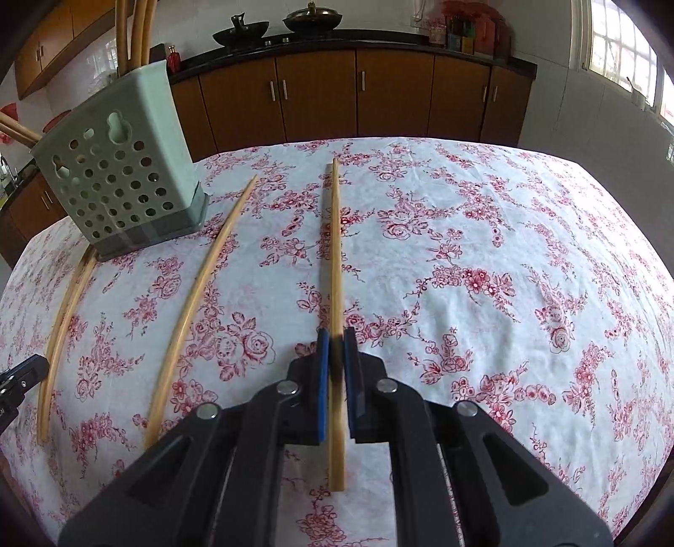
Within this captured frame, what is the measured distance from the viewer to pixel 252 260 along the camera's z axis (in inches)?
6.48

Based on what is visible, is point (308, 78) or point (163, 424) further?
point (308, 78)

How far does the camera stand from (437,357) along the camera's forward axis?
12.0 centimetres

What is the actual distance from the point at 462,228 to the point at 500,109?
5.184ft

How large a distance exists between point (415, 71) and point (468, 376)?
1.38 m

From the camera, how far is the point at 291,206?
7.87 inches

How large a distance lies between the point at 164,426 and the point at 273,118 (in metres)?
1.30

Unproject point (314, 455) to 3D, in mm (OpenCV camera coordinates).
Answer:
(-9, 78, 92)

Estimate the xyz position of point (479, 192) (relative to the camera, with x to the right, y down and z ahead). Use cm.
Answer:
(13.7, -7.8, 21.2)

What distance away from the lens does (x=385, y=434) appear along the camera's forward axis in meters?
0.06

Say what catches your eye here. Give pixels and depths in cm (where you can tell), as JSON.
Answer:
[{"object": "loose chopstick", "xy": [202, 286], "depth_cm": 15.1}, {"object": "pale green perforated utensil holder", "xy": [118, 185]}]

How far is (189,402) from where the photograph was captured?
0.10 m

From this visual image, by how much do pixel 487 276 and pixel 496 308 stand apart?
0.03 metres

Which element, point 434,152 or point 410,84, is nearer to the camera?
point 434,152

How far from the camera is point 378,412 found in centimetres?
6.9

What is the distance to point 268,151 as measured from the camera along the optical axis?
10.64 inches

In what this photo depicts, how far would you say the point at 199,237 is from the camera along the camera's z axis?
0.600 ft

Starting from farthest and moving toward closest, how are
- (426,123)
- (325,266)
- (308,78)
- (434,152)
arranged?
(426,123) → (308,78) → (434,152) → (325,266)
